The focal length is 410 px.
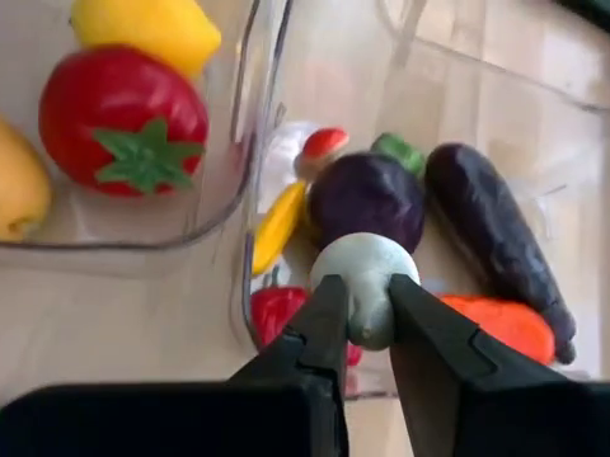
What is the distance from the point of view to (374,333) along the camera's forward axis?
93 millimetres

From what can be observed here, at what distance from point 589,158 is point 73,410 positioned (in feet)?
1.40

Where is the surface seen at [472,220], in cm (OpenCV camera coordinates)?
(10.3, -0.5, 25.1)

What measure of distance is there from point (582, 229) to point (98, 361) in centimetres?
35.4

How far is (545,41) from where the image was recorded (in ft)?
1.25

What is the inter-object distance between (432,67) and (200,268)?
0.784ft

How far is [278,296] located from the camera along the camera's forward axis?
0.704ft

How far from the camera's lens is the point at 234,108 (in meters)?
0.26

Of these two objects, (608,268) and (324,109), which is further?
(608,268)

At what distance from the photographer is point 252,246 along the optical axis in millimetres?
235

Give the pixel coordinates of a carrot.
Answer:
(494, 323)

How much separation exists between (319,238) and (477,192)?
0.10m

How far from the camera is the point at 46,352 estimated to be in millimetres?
195

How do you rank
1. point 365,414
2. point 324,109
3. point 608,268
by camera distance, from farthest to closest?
1. point 608,268
2. point 324,109
3. point 365,414

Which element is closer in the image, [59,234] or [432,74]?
[59,234]

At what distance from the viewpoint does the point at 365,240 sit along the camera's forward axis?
12.0 centimetres

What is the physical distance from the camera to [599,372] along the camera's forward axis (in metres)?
0.29

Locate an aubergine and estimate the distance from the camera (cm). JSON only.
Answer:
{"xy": [494, 229], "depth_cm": 25.0}

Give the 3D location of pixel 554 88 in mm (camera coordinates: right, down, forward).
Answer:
(228, -128, 367)
